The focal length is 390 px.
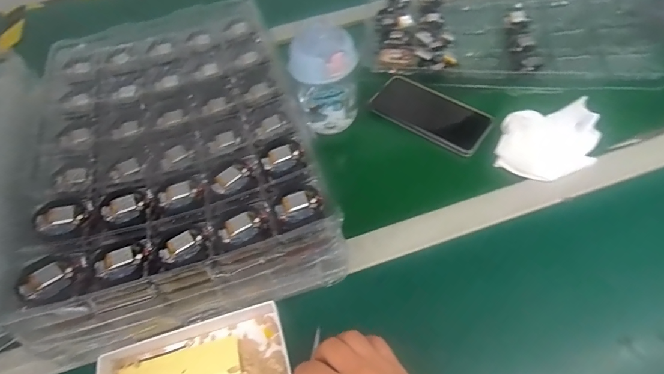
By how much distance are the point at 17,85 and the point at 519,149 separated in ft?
2.319

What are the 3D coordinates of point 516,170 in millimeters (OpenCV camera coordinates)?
(234, -21, 498)

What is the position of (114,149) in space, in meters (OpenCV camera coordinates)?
(-0.257, -0.044, 0.466)

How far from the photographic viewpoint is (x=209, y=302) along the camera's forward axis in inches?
14.45

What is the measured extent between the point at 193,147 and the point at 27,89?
28.9 cm

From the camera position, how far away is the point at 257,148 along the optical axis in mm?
444

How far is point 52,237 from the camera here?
37.6 centimetres

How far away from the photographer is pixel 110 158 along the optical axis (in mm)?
458

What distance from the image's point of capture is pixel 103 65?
551 millimetres

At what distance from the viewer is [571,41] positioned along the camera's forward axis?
2.021ft

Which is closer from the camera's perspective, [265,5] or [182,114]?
[182,114]

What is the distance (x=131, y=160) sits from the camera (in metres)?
0.458

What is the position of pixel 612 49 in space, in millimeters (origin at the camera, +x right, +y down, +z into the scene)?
(422, -207, 598)

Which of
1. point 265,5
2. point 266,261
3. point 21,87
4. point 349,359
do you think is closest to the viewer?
point 349,359

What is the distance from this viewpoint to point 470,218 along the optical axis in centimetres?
45.9

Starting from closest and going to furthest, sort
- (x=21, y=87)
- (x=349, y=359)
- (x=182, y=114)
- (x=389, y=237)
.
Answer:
1. (x=349, y=359)
2. (x=389, y=237)
3. (x=182, y=114)
4. (x=21, y=87)

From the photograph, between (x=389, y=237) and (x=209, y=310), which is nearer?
(x=209, y=310)

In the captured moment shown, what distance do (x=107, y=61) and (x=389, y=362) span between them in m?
0.541

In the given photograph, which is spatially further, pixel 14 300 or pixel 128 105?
pixel 128 105

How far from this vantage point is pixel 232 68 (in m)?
0.536

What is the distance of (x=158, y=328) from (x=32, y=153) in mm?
256

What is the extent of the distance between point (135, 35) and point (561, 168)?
24.24 inches

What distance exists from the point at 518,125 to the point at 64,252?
537 millimetres
